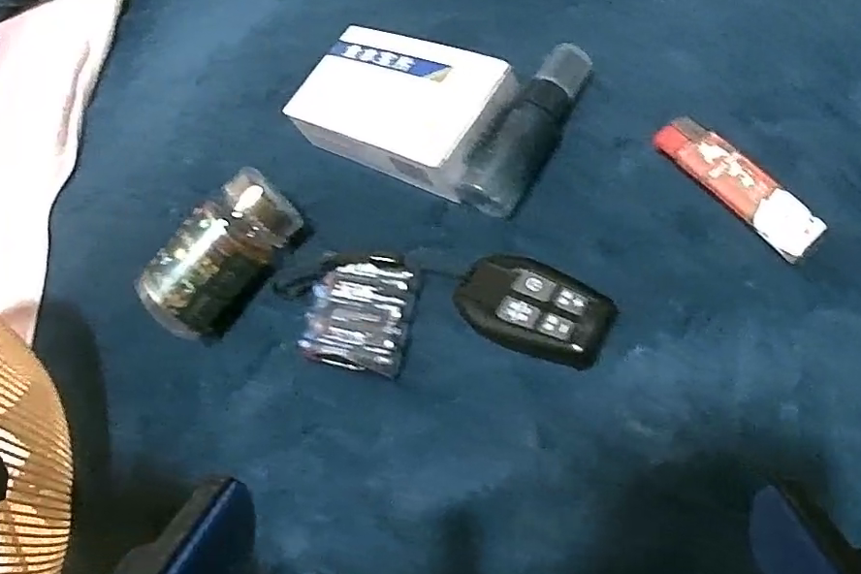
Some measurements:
Does the black key fob @ [522, 304] surpass 8 cm in width? Format: JSON Answer: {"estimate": false}
